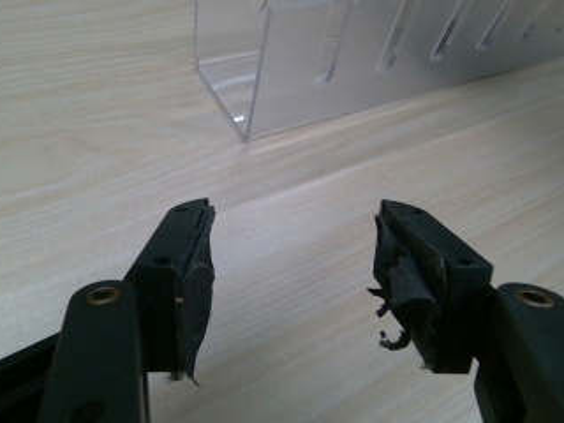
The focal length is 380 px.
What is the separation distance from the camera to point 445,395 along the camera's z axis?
0.143 metres

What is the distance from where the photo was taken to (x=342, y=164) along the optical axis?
200 millimetres

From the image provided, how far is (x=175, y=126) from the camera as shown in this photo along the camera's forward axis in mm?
193

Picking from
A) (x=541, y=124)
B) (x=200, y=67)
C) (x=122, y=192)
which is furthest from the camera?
(x=541, y=124)

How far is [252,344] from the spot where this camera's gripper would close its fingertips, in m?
0.051

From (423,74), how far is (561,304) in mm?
189

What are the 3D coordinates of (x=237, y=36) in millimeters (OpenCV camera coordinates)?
(-26, -99, 215)

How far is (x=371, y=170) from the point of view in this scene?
0.202 metres

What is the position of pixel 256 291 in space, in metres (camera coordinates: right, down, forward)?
(-0.010, 0.032, 0.151)

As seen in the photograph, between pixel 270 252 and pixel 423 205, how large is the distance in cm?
8.5

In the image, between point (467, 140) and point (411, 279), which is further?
point (467, 140)

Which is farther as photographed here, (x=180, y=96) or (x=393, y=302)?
(x=180, y=96)

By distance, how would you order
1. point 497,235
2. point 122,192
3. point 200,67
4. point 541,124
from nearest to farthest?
1. point 122,192
2. point 497,235
3. point 200,67
4. point 541,124

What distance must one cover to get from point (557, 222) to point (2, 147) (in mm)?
277

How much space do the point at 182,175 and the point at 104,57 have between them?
0.315ft

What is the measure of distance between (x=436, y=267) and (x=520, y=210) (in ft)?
0.525

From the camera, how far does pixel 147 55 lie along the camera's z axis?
0.220 metres

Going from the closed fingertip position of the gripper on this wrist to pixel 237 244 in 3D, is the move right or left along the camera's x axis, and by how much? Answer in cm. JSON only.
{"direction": "left", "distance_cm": 2.3}

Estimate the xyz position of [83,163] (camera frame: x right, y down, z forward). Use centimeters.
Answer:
(-9.0, -2.2, 16.9)

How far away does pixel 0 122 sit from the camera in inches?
6.83

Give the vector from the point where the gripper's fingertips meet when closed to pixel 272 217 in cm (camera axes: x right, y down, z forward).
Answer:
(-0.8, -0.5, 5.9)

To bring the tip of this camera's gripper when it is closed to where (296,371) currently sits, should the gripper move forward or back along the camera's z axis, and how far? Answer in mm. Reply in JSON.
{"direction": "forward", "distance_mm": 24}

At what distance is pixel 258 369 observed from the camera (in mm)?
135

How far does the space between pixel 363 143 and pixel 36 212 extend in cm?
16.2

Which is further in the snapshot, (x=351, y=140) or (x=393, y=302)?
(x=351, y=140)

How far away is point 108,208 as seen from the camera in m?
0.159

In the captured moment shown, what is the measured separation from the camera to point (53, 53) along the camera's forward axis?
206 millimetres
